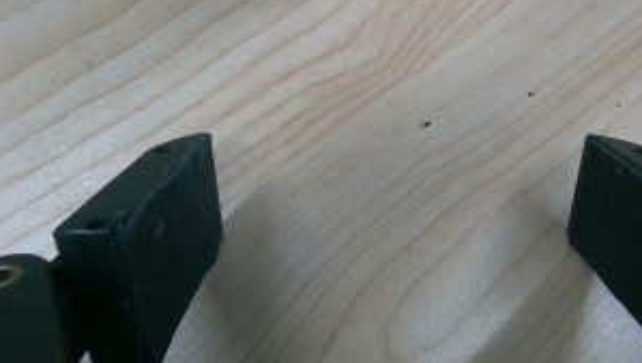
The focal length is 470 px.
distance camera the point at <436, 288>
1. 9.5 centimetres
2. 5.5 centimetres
1
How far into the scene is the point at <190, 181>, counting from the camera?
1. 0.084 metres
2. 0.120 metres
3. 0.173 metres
1
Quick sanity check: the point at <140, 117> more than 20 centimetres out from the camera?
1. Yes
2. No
2
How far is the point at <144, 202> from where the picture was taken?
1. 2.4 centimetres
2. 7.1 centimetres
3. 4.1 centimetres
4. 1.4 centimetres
2
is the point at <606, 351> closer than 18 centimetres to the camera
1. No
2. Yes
2
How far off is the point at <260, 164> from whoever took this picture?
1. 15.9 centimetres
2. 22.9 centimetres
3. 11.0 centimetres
3
